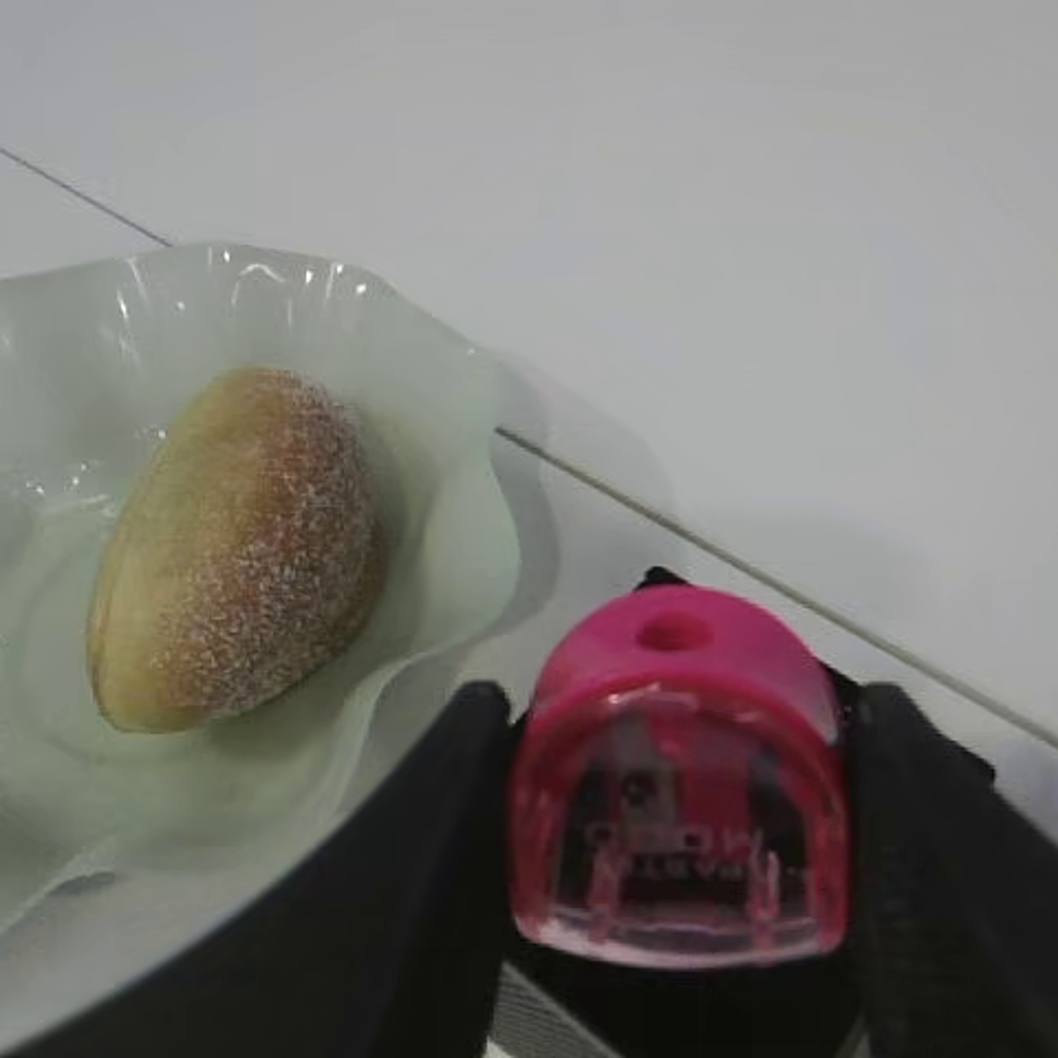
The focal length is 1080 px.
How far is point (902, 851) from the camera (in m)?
0.09
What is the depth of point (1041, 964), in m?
0.07
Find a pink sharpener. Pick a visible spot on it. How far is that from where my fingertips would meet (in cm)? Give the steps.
Where the fingertips would meet: at (673, 713), depth: about 12.1 cm
Pink sharpener: at (675, 794), depth: about 11.1 cm
Ahead = object depth - fingertip depth = 11.1 - 12.1 = -1.0 cm
Right of the fingertips: about 0.0 cm
Down from the fingertips: about 0.6 cm
Distance = sqrt(ahead^2 + right^2 + down^2) = sqrt((-1.0)^2 + 0.0^2 + 0.6^2) = 1.2 cm
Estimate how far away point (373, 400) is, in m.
0.35
